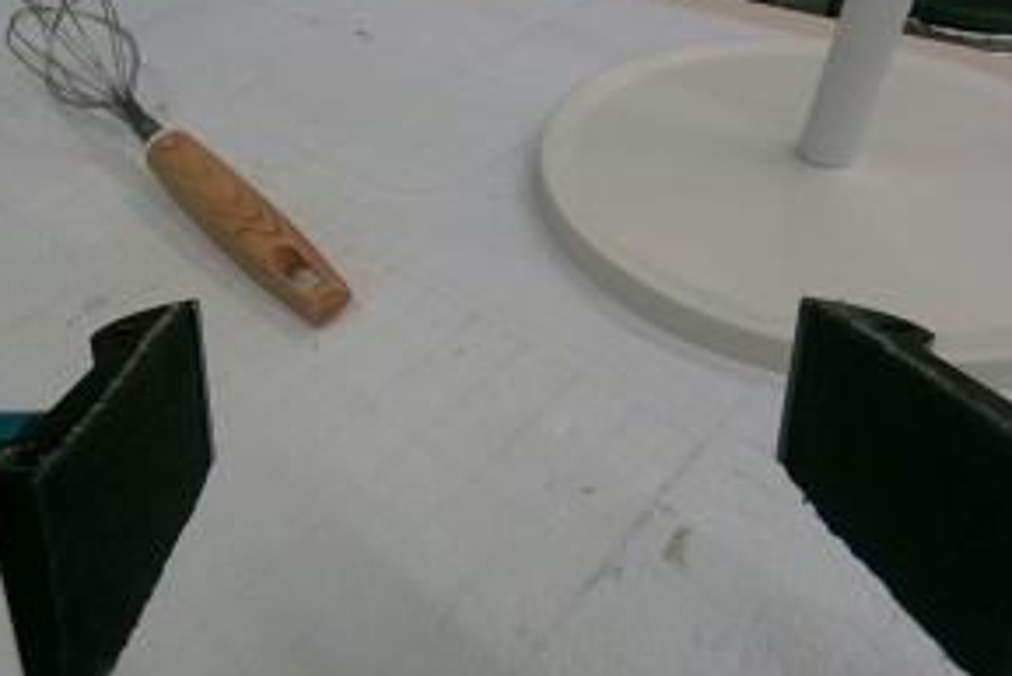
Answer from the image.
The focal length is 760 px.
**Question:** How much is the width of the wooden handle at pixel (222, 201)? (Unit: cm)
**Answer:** 2.3 cm.

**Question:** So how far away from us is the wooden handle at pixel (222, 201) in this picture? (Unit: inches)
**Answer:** 10.6 in.

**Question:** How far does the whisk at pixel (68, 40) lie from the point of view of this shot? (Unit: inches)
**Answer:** 17.5 in.

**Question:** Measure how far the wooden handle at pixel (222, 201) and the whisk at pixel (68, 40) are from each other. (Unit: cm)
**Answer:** 25.3 cm.

